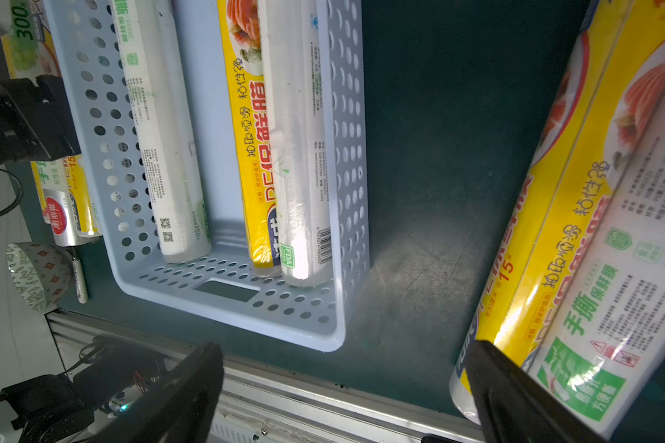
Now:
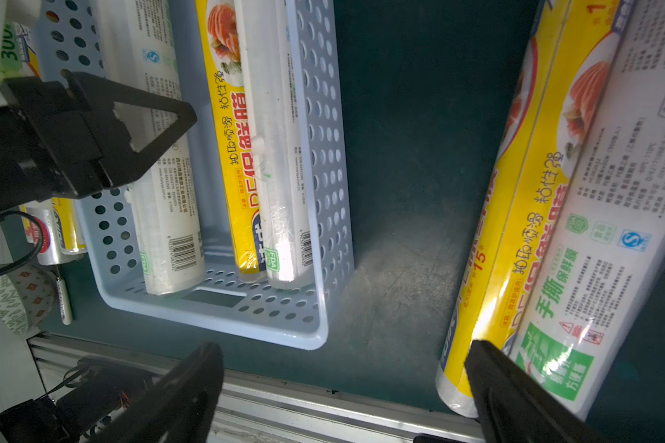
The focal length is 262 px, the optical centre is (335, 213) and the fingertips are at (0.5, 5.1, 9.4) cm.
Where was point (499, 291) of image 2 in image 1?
[524, 302]
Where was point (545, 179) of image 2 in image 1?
[587, 189]
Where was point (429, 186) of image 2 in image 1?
[453, 187]
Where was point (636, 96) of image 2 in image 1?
out of view
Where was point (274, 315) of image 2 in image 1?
[288, 313]
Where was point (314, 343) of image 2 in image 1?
[330, 345]
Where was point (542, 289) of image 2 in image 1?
[572, 304]
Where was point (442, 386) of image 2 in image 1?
[457, 393]
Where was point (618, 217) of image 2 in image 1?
out of view
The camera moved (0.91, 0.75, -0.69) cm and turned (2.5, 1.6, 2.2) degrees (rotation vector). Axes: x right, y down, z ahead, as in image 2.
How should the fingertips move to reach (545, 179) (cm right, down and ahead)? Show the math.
In image 1: (587, 189)
Lens distortion: small
Without the rotation = (587, 189) rotated by (-2.5, -1.6, -2.2) degrees = (572, 192)
Shift in x = 572 - 545 = 27 px
Pixels from centre = 572 - 335 = 237 px
Depth = (focal length * move right - pixels from centre * move ahead) / shift = (262 * 0.91 - 237 * (-0.69)) / 27 = (238.42 - (-163.53)) / 27 = 401.95 / 27 = 14.9 cm
Right of the camera = (x - centre x) * depth / focal length = (545 - 335) * 14.9 / 262 = 11.9 cm
Down from the camera = (y - centre y) * depth / focal length = (179 - 213) * 14.9 / 262 = -1.9 cm
From the fingertips = (right, down, depth) - fingertips = (11.9, -1.9, 14.9) - (0.5, 5.1, 9.4) = (11.4, -7.0, 5.5) cm
Between the fingers? no
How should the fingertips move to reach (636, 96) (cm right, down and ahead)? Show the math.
In image 1: out of view, so can't triangulate
Depth by eye ~ 12.6 cm
Right of the camera ~ 14.5 cm
Down from the camera ~ -5.3 cm
From the fingertips = (right, down, depth) - fingertips = (14.5, -5.3, 12.6) - (0.5, 5.1, 9.4) = (14.0, -10.4, 3.2) cm
Between the fingers? no
